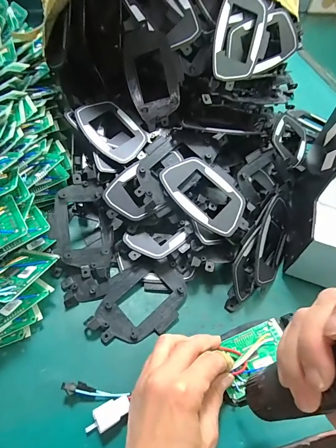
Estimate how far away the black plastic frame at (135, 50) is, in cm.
36.0
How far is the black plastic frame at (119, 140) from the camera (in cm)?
36.6
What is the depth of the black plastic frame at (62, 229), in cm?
33.1
